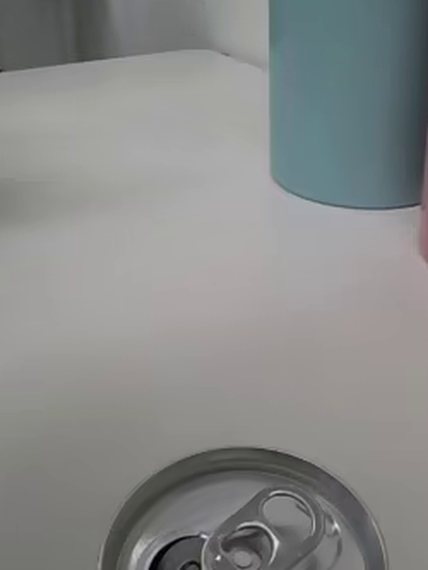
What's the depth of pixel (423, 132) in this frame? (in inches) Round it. 18
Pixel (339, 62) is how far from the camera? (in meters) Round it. 0.44
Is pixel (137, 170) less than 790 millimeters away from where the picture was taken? Yes.
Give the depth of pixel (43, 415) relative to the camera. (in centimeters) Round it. 31
